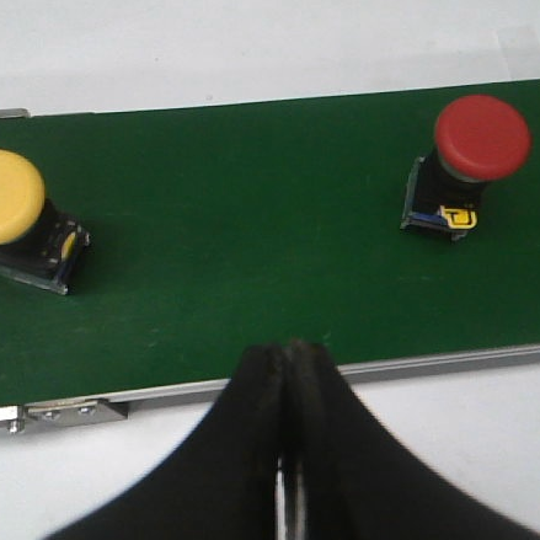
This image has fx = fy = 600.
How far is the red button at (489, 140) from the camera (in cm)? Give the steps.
True size ≈ 3.8 cm
Endpoints: (439, 115), (526, 159)
Size in pixels = √((526 - 439)² + (159 - 115)²) = 97 px
Distance = focal length · true size / size in pixels = 600 · 3.8 / 97 = 23.5 cm
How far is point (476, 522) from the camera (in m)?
0.063
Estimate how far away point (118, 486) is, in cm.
32.1
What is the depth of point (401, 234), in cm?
30.4
